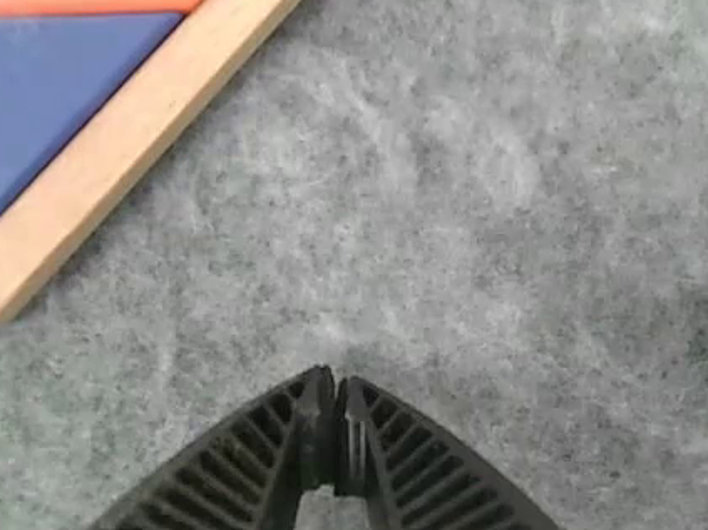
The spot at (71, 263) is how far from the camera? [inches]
5.3
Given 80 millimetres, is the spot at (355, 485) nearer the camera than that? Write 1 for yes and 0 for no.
0
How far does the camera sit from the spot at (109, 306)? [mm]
133
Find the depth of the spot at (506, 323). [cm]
14.2
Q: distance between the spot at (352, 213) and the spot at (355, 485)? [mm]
50
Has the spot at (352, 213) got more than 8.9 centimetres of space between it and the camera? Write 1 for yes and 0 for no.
1
